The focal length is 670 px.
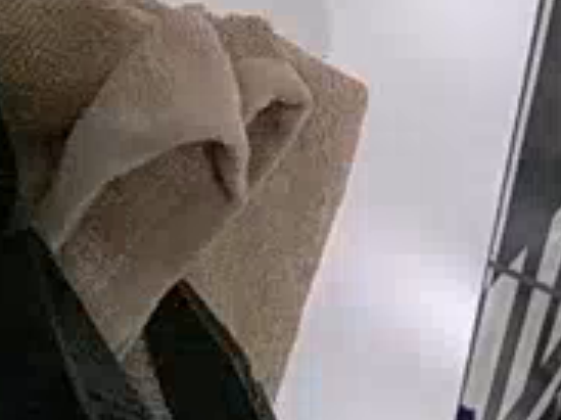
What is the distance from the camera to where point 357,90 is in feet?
0.888

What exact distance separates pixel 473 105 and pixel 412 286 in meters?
0.148

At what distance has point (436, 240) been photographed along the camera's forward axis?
53.5cm

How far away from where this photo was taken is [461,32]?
0.428 metres

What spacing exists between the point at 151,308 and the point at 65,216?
5.2 centimetres

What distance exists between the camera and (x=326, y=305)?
42.5cm

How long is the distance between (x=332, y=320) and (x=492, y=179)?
0.755ft

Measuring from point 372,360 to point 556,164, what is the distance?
153.55 inches

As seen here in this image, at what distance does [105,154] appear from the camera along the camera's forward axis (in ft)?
0.558

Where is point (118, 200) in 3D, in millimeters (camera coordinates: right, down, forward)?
(-52, -3, 208)

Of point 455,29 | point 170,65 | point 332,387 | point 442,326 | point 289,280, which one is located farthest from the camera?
point 442,326

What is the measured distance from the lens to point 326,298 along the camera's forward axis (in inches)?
16.59

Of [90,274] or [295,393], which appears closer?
[90,274]

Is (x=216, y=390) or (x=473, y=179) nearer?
(x=216, y=390)

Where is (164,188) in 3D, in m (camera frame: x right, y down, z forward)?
(-0.037, -0.007, 0.209)

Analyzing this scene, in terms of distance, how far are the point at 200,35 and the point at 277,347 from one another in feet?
0.545

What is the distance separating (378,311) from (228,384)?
0.291 m

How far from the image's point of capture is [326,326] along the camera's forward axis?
0.438m

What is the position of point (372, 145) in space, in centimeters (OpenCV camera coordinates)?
(5.3, -3.8, 39.4)

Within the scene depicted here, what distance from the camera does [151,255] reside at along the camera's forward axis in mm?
214

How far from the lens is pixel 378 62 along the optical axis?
361mm

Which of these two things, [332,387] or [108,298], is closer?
[108,298]

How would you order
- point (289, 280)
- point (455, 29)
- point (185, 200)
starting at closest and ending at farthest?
point (185, 200), point (289, 280), point (455, 29)
